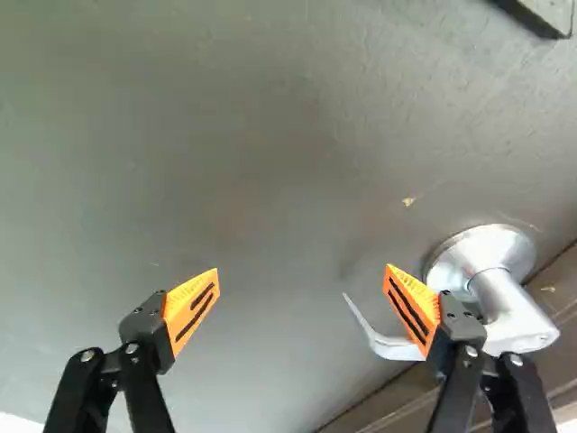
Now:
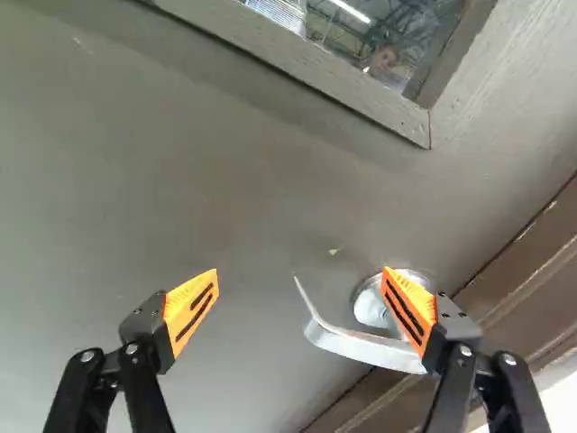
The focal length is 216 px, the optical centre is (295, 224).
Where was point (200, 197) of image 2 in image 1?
[244, 129]
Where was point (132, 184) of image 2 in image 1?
[161, 115]
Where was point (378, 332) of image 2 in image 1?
hidden
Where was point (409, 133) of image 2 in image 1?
[543, 10]
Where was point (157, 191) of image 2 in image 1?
[191, 124]
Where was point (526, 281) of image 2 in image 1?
out of view
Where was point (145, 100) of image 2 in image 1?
out of view
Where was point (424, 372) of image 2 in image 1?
[536, 350]
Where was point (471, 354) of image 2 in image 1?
on the gripper
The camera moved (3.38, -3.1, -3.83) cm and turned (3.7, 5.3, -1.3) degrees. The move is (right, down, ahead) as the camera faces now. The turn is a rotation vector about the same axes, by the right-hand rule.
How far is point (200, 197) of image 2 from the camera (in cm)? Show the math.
Same point in image 1: (244, 129)
Lens distortion: small
Corrected for the turn = (244, 129) rotated by (-3.7, -5.3, 1.3) degrees = (226, 142)
Disparity in y = 142 - 197 = -55 px
Pixels from centre = 142 - 224 = -82 px
Depth = (focal length · move down - pixels from centre · move ahead) / disparity = (216 · (-3.1) - (-82) · (-3.83)) / (-55) = (-669.6 - 314.06) / (-55) = -983.66 / (-55) = 17.9 cm
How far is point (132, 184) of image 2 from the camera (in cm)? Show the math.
Same point in image 1: (161, 115)
Lens distortion: small
Corrected for the turn = (161, 115) rotated by (-3.7, -5.3, 1.3) degrees = (139, 122)
Disparity in y = 122 - 184 = -62 px
Pixels from centre = 122 - 224 = -102 px
Depth = (focal length · move down - pixels from centre · move ahead) / disparity = (216 · (-3.1) - (-102) · (-3.83)) / (-62) = (-669.6 - 390.66) / (-62) = -1060.26 / (-62) = 17.1 cm
